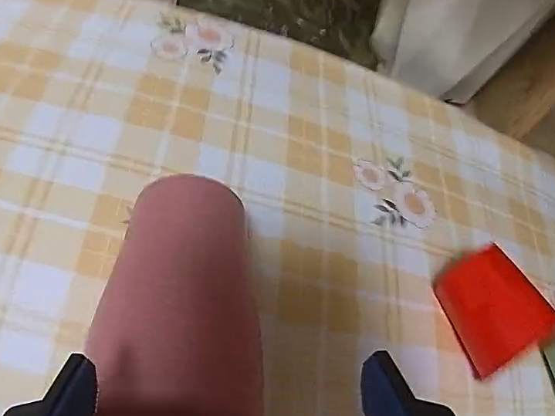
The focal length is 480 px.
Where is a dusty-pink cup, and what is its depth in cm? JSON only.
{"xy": [172, 350], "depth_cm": 14.4}
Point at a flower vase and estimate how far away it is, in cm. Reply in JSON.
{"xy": [451, 22], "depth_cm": 33.7}
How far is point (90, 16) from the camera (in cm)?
31.4
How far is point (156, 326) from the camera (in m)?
0.149
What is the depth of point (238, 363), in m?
0.152
